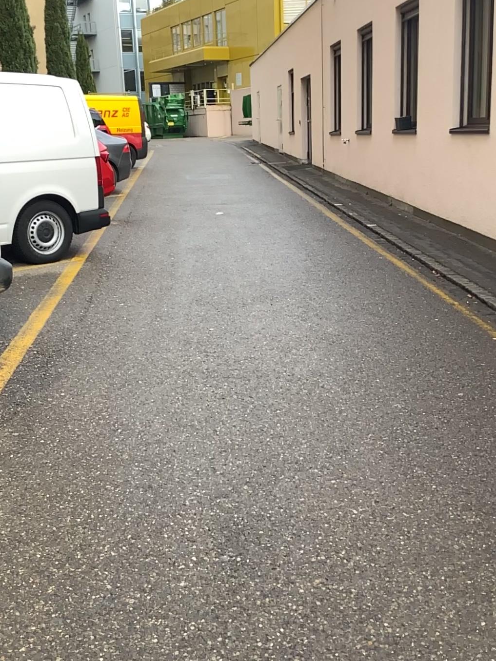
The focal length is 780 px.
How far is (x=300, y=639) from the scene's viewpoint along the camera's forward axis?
233cm

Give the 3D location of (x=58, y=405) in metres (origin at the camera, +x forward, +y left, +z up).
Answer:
(4.09, 0.99, -0.39)

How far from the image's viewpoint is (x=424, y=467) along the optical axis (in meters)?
3.40

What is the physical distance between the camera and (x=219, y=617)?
2440 mm

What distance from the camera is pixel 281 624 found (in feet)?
7.87

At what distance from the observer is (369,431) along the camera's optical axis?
3784 millimetres

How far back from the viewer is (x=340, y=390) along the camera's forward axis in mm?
4307

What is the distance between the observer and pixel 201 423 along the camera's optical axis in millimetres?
3853

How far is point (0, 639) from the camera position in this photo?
234 centimetres

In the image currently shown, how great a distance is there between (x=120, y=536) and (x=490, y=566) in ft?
4.29

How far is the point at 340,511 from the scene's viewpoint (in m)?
3.05

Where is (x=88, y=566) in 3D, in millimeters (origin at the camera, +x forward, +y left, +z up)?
(2701, 551, -810)

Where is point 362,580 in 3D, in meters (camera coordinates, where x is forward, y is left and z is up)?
(2.61, -0.38, -0.83)
